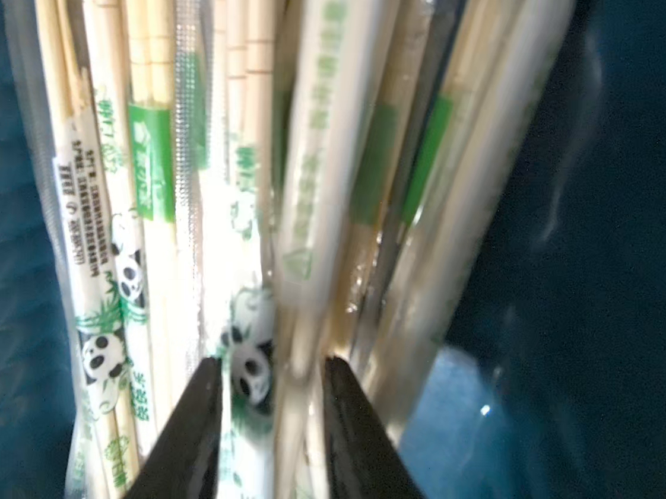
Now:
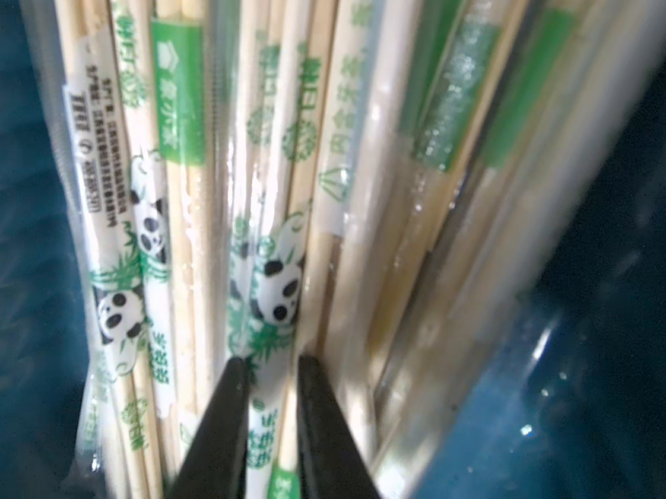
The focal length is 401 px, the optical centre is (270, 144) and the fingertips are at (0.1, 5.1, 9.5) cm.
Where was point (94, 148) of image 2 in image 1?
[78, 209]
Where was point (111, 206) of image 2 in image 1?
[93, 258]
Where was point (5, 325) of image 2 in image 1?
[2, 366]
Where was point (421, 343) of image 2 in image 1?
[365, 378]
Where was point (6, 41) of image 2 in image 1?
[7, 118]
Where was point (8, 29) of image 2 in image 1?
[8, 109]
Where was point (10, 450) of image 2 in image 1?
[2, 487]
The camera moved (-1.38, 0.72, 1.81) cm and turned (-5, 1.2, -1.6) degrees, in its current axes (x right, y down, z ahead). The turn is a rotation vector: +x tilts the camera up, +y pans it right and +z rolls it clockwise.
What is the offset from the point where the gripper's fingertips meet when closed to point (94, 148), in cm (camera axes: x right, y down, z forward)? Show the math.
In image 1: (78, 209)
Lens distortion: small, but non-square pixels can throw off triangulation
Depth ≈ 8.8 cm
Right of the camera = (x - centre x) · depth / focal length = (94 - 270) · 8.8 / 401 = -3.9 cm
Down from the camera = (y - centre y) · depth / focal length = (148 - 144) · 8.8 / 401 = 0.1 cm
Offset = (right, down, depth) - fingertips = (-3.9, 0.1, 8.8) - (0.1, 5.1, 9.5) = (-4.0, -5.0, -0.7) cm
Between the fingers? no
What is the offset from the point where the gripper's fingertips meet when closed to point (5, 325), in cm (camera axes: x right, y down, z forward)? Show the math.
In image 1: (2, 366)
Lens distortion: small
With the camera's turn undone = (2, 366) rotated by (5, -1.2, 1.6) degrees = (-4, 318)
Shift in x = -4 - 5 = -9 px, too small to triangulate
Depth ≈ 11.8 cm
Right of the camera ≈ -7.8 cm
Down from the camera ≈ 5.0 cm
Offset = (right, down, depth) - fingertips = (-7.8, 5.0, 11.8) - (0.1, 5.1, 9.5) = (-7.9, -0.1, 2.3) cm
Between the fingers? no
